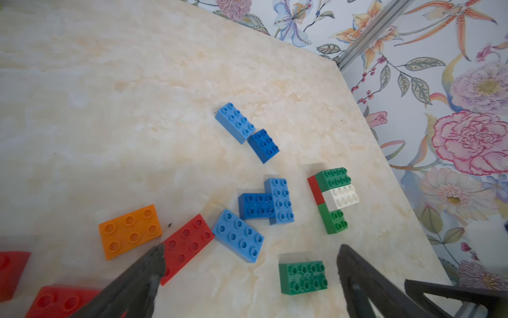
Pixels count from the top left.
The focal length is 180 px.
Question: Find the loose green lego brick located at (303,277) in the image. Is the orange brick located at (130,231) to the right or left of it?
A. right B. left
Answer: B

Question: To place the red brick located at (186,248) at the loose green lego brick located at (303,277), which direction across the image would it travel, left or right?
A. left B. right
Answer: B

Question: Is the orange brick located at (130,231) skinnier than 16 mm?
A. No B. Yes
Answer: A

